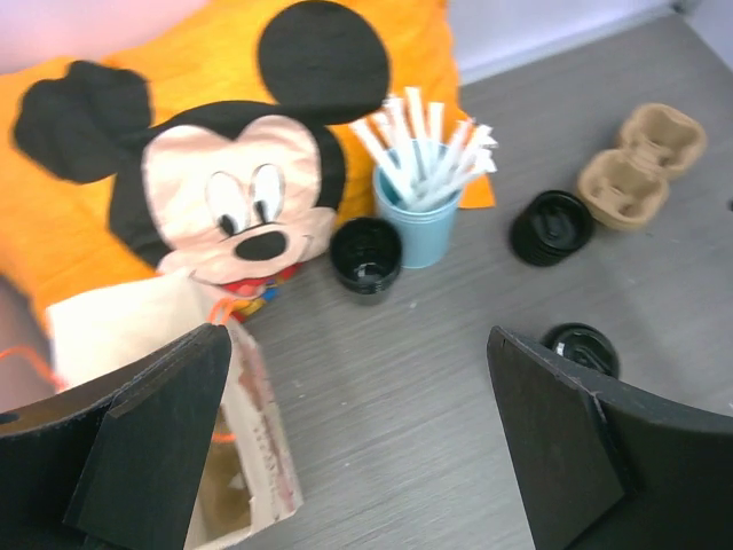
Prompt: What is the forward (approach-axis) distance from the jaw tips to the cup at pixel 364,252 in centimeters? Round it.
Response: roughly 32cm

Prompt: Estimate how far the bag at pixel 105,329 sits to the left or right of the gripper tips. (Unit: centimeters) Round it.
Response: left: 23cm

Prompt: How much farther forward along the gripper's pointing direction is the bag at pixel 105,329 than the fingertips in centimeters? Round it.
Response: roughly 14cm

